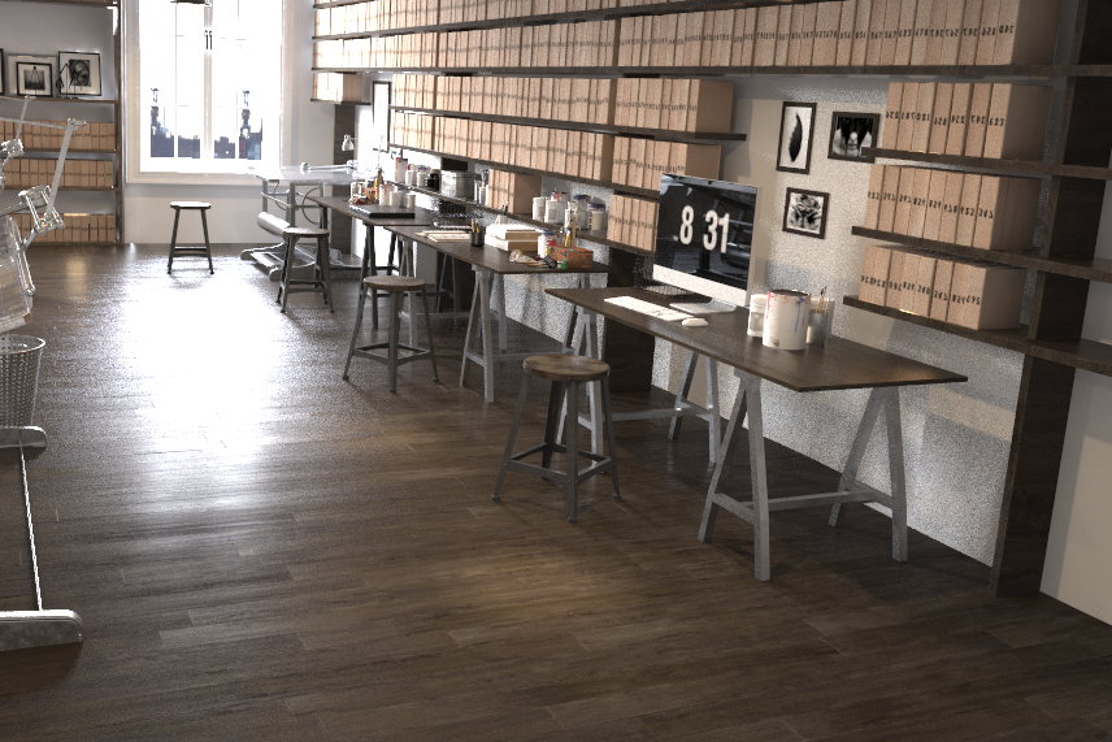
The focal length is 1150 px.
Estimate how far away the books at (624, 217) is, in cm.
560.5
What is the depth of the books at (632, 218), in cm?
553.8
